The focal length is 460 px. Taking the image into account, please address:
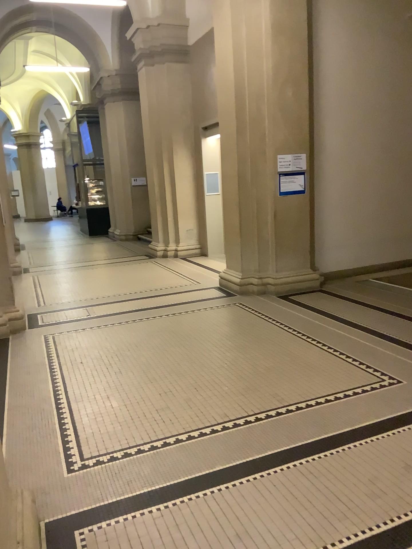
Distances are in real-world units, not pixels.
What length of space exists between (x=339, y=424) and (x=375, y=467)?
0.43 metres

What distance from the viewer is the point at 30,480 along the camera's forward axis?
2393mm

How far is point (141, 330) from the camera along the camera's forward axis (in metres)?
4.84

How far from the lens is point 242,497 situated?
2.20 metres

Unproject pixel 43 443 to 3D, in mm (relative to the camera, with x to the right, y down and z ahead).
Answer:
(-969, 1049, 2725)

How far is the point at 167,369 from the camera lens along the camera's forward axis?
381 centimetres

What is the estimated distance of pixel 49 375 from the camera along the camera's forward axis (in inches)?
148

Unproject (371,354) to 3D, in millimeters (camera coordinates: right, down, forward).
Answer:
(1403, 722, 3850)

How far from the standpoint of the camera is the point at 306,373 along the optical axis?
3.56m

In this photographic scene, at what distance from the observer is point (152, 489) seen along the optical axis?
2.29 metres

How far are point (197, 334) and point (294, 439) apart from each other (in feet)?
6.80

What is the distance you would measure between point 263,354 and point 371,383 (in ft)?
3.27

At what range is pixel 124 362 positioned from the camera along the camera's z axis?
3980 mm

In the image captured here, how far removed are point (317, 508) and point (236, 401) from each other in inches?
44.9

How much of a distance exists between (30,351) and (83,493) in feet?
7.72

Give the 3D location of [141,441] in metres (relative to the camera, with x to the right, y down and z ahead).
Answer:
(-0.38, 1.03, 2.71)

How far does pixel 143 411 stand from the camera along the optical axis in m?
3.08
